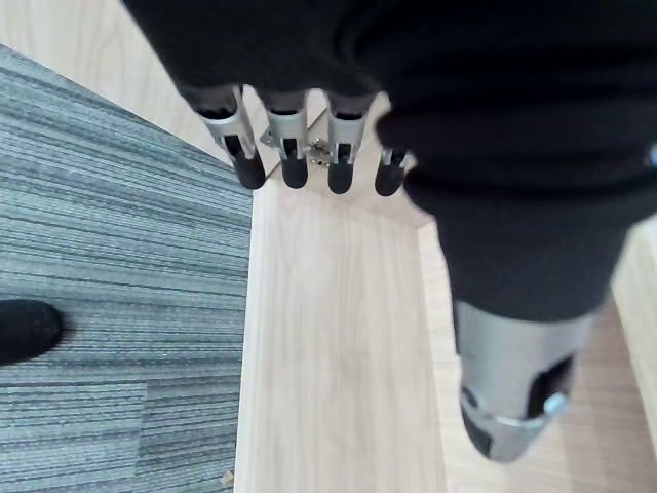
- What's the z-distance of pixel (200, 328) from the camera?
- approximately 44.1 cm
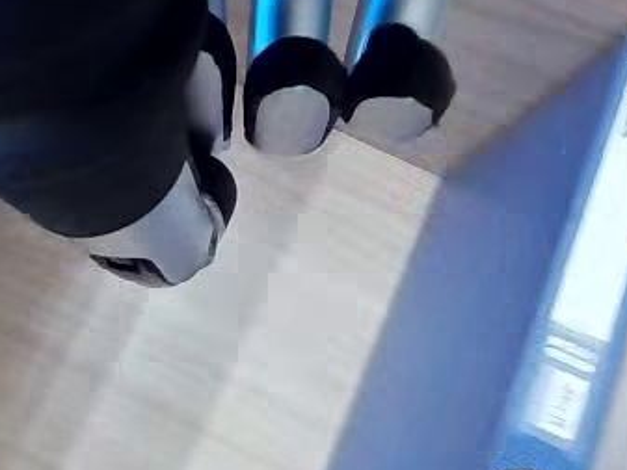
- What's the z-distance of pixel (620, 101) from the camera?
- approximately 29.6 cm
